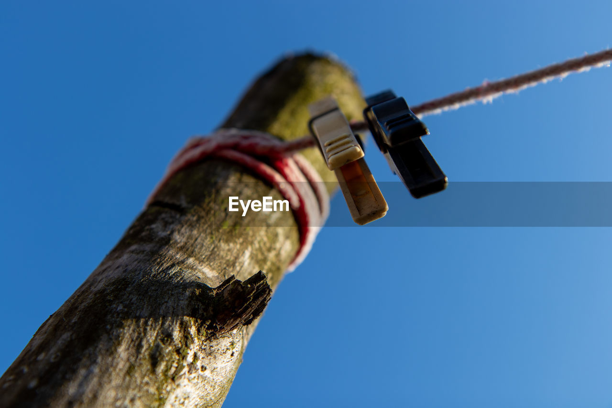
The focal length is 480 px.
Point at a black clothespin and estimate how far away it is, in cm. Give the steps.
Location: (404, 143)
Endpoints: (376, 94), (432, 193)
Size in pixels = √((432 - 376)² + (193 - 94)²) = 114 px
True size ≈ 5.8 cm
Distance = focal length · true size / size in pixels = 480 · 5.8 / 114 = 24.4 cm
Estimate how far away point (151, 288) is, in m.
0.221
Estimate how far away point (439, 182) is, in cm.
22.8
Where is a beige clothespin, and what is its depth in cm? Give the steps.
Location: (346, 161)
Endpoints: (318, 102), (375, 219)
Size in pixels = √((375 - 318)² + (219 - 102)²) = 130 px
True size ≈ 6.9 cm
Distance = focal length · true size / size in pixels = 480 · 6.9 / 130 = 25.5 cm
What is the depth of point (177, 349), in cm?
20.8
